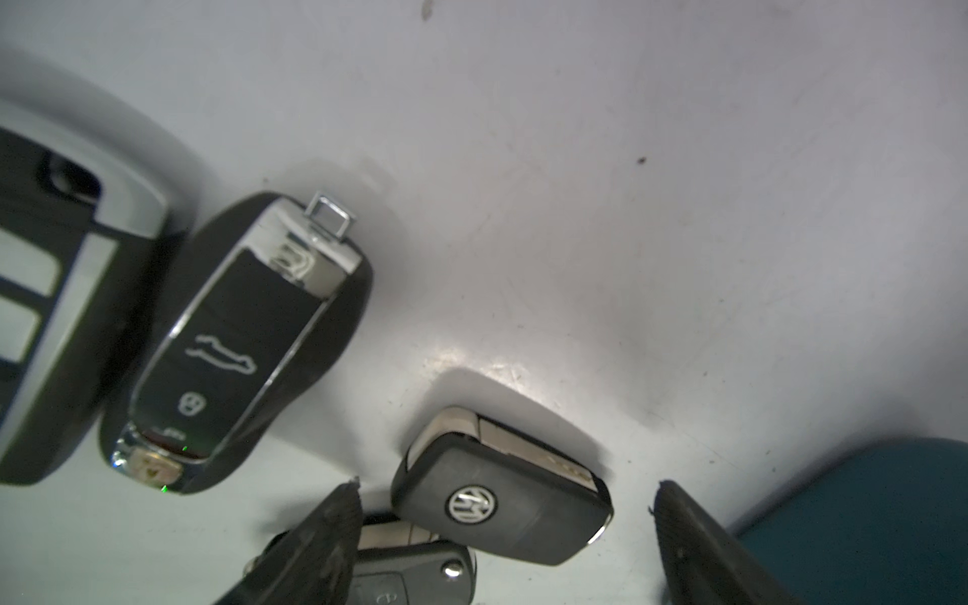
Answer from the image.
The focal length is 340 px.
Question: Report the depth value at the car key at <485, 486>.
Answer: 9.0 centimetres

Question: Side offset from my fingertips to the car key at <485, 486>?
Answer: left by 0.3 centimetres

